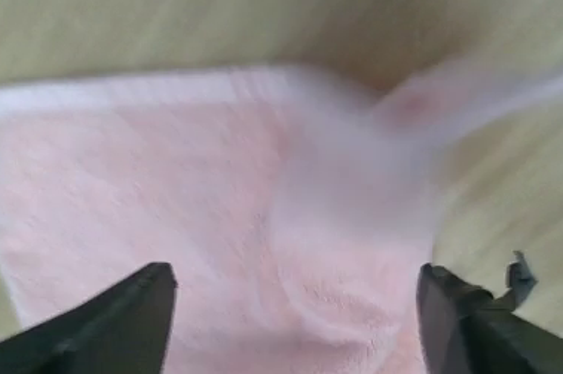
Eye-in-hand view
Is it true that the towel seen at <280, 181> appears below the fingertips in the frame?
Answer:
no
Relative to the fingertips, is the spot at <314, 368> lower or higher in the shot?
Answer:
lower
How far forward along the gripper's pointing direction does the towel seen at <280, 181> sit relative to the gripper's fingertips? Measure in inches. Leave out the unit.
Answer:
3.6
